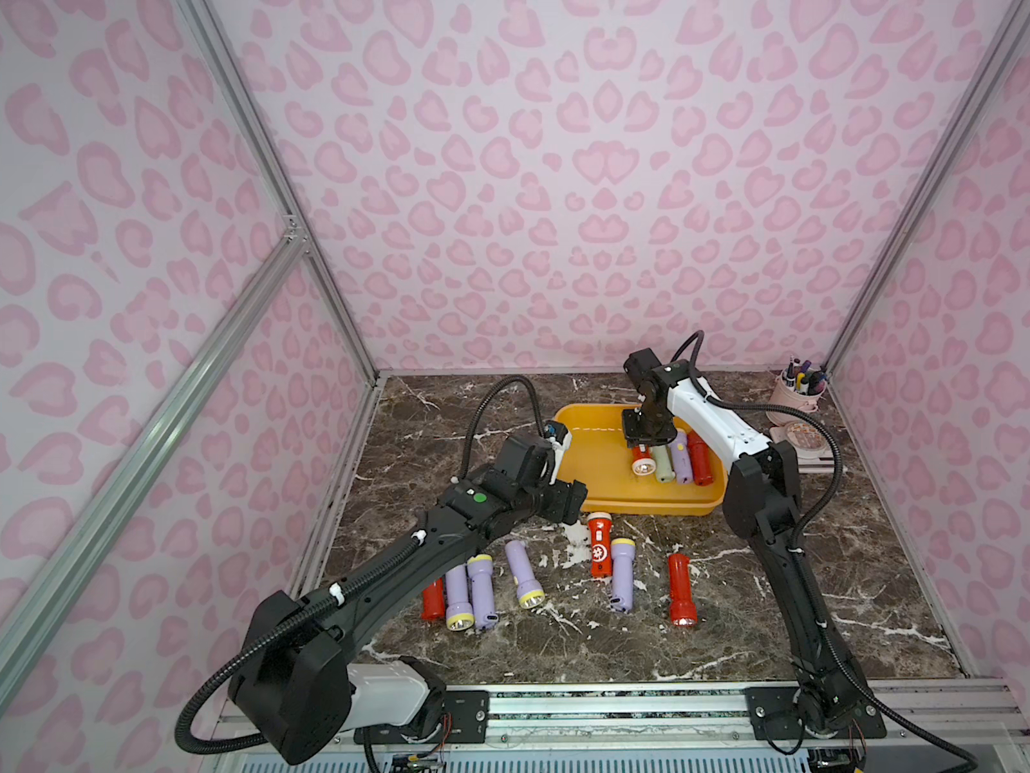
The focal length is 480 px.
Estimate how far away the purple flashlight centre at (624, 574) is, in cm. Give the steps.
Edge pixels: (624, 538), (624, 610)
Real size: about 12.5 cm
Apparent size = 610 - 538 = 72 px
Depth = focal length * real size / apparent size = 480 * 12.5 / 72 = 83.3 cm
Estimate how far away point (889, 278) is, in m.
1.030
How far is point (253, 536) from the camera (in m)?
0.846
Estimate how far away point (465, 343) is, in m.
1.204
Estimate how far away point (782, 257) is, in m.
1.035
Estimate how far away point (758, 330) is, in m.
1.181
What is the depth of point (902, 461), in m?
1.025
